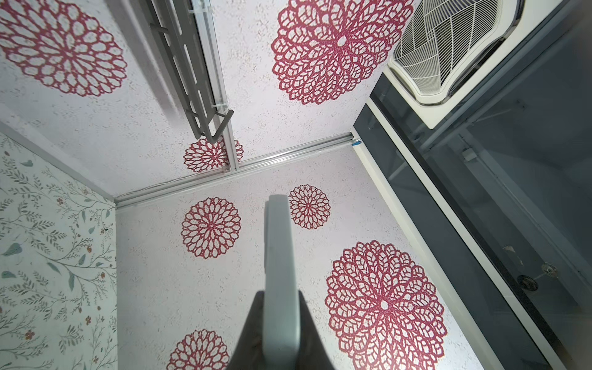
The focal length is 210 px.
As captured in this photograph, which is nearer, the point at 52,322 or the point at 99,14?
the point at 99,14

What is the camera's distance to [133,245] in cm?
69.6

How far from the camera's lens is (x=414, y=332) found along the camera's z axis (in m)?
0.64

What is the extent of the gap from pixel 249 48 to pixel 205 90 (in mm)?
133

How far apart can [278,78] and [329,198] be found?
452 millimetres

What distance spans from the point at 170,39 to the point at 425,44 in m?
1.97

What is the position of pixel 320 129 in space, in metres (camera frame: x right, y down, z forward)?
(0.166, -0.201, 0.822)

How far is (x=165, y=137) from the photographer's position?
602 mm

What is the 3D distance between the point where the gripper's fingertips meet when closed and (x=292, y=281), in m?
0.03

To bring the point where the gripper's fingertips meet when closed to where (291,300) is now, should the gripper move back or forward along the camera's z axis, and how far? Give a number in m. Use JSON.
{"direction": "back", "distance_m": 0.028}

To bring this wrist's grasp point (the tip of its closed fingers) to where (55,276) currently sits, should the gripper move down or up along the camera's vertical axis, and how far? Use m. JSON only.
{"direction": "down", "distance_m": 0.123}

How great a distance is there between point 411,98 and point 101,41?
2165 mm

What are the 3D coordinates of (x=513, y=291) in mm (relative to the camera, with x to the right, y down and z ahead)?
(1631, 700, 1439)

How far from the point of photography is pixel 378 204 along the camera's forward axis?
814mm

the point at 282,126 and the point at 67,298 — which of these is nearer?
the point at 67,298

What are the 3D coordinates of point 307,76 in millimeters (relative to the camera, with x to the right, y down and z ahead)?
(83, -284, 585)

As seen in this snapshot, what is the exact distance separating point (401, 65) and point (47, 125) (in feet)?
7.44

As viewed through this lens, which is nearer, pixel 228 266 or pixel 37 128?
pixel 37 128

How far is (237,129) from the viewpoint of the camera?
26.25 inches

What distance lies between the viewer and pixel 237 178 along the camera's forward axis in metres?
0.82

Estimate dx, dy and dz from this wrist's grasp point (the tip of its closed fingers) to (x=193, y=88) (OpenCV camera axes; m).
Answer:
(-0.161, -0.221, 0.302)

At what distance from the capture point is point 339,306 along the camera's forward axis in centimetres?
65.5

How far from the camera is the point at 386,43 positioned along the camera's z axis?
578 millimetres

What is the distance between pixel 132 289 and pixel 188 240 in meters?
0.20

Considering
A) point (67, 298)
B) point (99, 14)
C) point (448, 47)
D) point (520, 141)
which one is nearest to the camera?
point (99, 14)

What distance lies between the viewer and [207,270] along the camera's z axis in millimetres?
678

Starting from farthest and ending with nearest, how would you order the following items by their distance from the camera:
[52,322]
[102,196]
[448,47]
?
[448,47] → [102,196] → [52,322]
